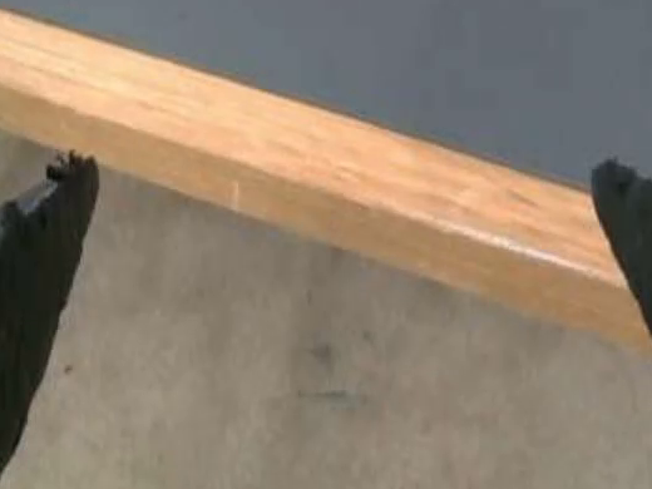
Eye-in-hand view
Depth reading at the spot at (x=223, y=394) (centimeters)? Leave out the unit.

100.7

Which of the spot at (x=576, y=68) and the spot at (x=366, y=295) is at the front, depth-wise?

spot at (x=576, y=68)

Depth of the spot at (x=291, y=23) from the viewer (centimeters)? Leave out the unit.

26.5

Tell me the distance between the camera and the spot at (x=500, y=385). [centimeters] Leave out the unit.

101.8

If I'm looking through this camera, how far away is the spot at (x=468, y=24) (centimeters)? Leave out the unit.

26.7

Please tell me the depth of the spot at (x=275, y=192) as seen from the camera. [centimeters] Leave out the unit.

24.3

